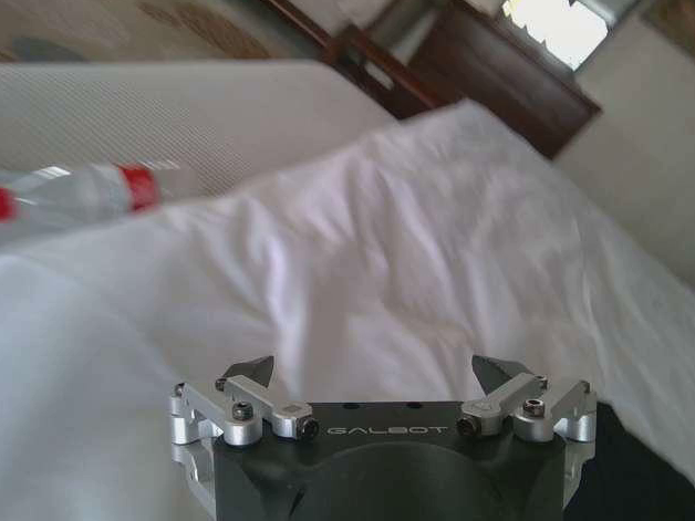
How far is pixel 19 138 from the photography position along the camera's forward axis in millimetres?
504

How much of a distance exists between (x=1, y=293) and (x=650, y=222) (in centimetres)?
372.2

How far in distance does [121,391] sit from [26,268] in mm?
81

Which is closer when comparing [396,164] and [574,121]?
[396,164]

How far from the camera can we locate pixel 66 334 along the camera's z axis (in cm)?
18.8

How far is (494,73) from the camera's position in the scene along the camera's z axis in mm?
2694

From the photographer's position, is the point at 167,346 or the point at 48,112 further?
the point at 48,112

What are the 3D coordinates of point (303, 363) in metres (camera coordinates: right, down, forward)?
(-0.026, 0.063, 0.265)

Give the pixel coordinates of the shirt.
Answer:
[651,472]

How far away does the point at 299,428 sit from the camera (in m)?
0.123

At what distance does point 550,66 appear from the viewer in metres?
2.582

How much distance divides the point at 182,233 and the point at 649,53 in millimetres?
3432

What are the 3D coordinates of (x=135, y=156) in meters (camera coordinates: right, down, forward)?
(-0.289, -0.142, 0.597)

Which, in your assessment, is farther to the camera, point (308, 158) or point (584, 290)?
point (308, 158)

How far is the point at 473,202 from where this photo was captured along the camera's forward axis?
0.684 metres

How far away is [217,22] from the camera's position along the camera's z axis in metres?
2.505

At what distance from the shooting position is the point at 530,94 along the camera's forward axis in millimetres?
2668

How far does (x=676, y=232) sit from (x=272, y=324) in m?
3.670
